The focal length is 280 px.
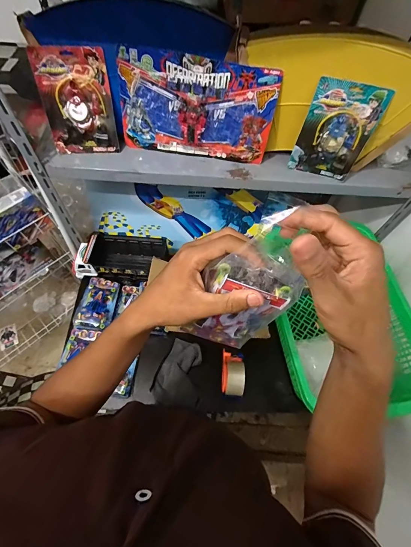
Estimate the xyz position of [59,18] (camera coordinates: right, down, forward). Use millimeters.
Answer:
(-290, -509, 566)

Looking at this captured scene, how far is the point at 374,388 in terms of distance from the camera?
262 mm

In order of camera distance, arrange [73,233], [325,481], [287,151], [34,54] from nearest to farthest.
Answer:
1. [325,481]
2. [34,54]
3. [287,151]
4. [73,233]

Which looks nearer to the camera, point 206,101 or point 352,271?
point 352,271

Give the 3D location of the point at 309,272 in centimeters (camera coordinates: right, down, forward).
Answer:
(8.0, 0.0, 21.8)

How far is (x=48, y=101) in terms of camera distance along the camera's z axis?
63.2 cm

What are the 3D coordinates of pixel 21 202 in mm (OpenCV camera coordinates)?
(-498, -194, 771)

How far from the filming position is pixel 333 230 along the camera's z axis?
0.24m

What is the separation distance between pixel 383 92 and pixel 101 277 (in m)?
0.89

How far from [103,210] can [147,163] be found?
1.101ft

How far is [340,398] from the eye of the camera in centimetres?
29.0

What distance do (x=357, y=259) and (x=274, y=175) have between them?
0.55 meters

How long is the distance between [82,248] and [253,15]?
3.998ft

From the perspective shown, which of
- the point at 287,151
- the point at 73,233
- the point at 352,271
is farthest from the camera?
the point at 73,233

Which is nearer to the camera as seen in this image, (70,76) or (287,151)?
(70,76)

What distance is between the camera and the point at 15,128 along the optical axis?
0.60 m

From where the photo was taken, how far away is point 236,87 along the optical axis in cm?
60.3

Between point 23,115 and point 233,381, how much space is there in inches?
78.97

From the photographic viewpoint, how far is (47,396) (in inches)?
14.50

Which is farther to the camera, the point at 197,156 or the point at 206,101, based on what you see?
the point at 197,156

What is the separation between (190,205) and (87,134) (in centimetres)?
41.6

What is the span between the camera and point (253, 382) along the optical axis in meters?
0.85

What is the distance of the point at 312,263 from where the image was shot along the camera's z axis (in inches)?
8.41
